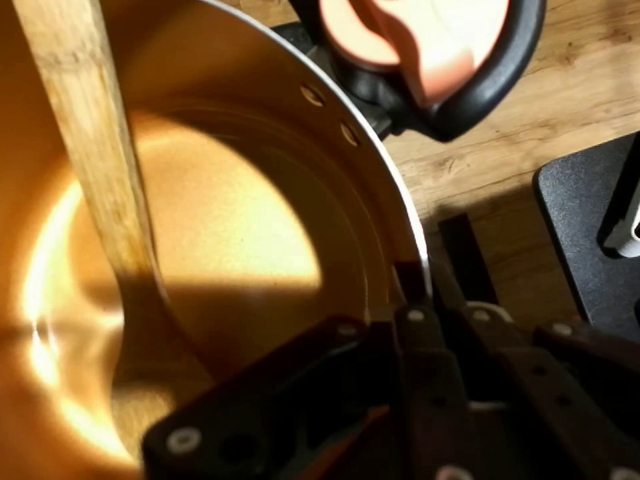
the spot at column 255, row 318 ↔ the spot at column 537, row 146 distance (centimetres): 118.8
the spot at column 537, row 146 camera range (centimetres): 121.6
3D dist the spot at column 327, row 233 to the spot at column 197, row 53 (centimetres): 8.4
the spot at column 607, row 89 distance from lens (centimetres): 122.2
range delta the spot at column 327, row 233 minus the spot at column 197, row 53 (centimetres): 3.5
